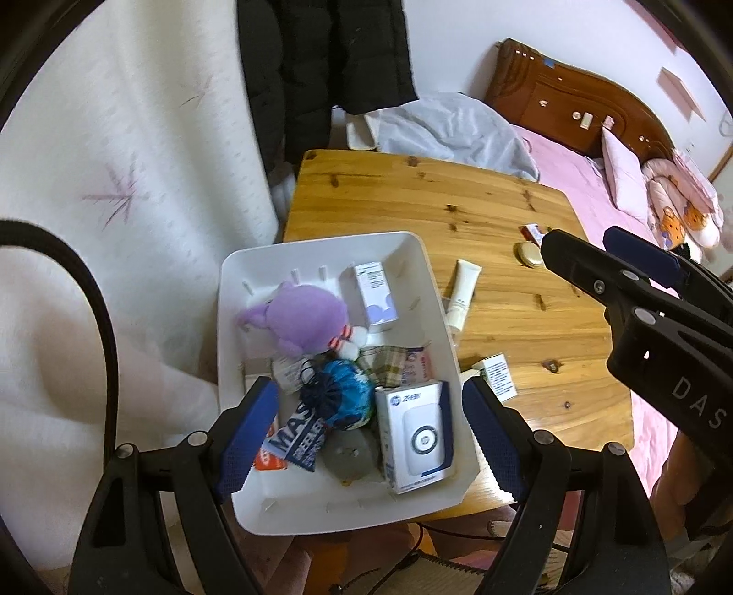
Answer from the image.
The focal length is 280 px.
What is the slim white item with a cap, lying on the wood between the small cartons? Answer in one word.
tube

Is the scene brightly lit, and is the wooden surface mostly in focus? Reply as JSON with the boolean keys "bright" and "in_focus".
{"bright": true, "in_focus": true}

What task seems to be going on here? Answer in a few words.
Moving small items between a bin and a table

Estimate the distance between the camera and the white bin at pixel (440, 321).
I'd say 29.3 centimetres.

